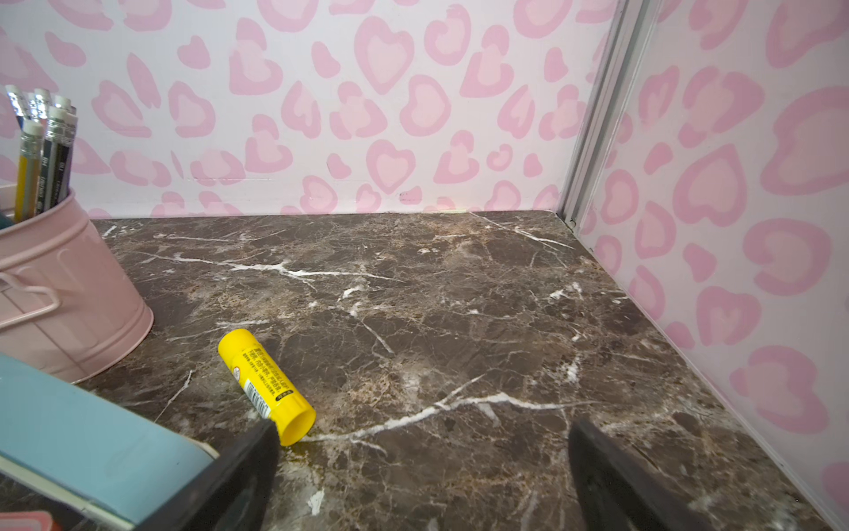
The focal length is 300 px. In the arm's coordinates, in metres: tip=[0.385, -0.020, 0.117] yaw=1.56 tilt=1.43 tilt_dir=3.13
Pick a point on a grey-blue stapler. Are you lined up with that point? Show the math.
Grey-blue stapler: at (92, 436)
Where the gripper would land, going straight down: below the picture
Error right in the picture ≈ -0.163 m
Error up in the picture ≈ 0.025 m
Picture right, in the arm's axes = (cos(yaw), sin(yaw)) = (cos(1.56), sin(1.56)) = (0.011, 1.000)
Picture up, in the arm's axes = (-sin(yaw), cos(yaw)) = (-1.000, 0.011)
Move = error right · picture right + error up · picture up = -0.163 · (0.011, 1.000) + 0.025 · (-1.000, 0.011) = (-0.027, -0.163) m
Target = tip + move = (0.385, -0.020) + (-0.027, -0.163) = (0.358, -0.183) m
Distance to move = √((-0.027)² + (-0.163)²) = 0.165 m
Lined up (within 0.02 m)? 0.165 ≥ 0.02, so no
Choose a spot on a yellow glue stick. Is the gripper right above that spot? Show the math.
Yellow glue stick: at (266, 385)
Where the gripper would land, going straight down: below the picture
Error right in the picture ≈ -0.107 m
Error up in the picture ≈ 0.073 m
Picture right, in the arm's axes = (cos(yaw), sin(yaw)) = (cos(1.56), sin(1.56)) = (0.011, 1.000)
Picture up, in the arm's axes = (-sin(yaw), cos(yaw)) = (-1.000, 0.011)
Move = error right · picture right + error up · picture up = -0.107 · (0.011, 1.000) + 0.073 · (-1.000, 0.011) = (-0.074, -0.106) m
Target = tip + move = (0.385, -0.020) + (-0.074, -0.106) = (0.311, -0.126) m
Distance to move = √((-0.074)² + (-0.106)²) = 0.129 m
Lined up (within 0.02 m)? 0.129 ≥ 0.02, so no
